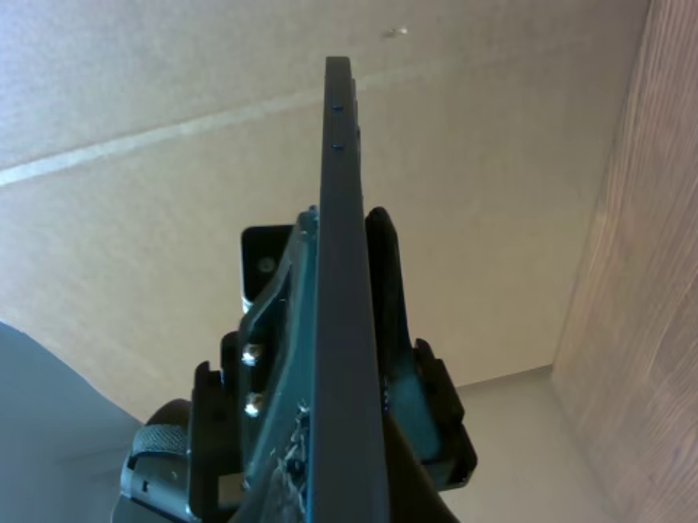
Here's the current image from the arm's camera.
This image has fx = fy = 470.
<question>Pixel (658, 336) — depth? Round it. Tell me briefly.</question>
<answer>54 cm from the camera.</answer>
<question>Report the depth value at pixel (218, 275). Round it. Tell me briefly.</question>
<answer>About 61 cm from the camera.</answer>
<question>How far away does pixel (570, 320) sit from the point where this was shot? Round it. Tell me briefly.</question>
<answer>Estimated at 79 cm.</answer>
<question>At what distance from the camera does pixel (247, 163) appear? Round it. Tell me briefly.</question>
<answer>The camera is 49 cm from pixel (247, 163).</answer>
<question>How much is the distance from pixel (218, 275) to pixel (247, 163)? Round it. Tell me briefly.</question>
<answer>It comes to 18 cm.</answer>
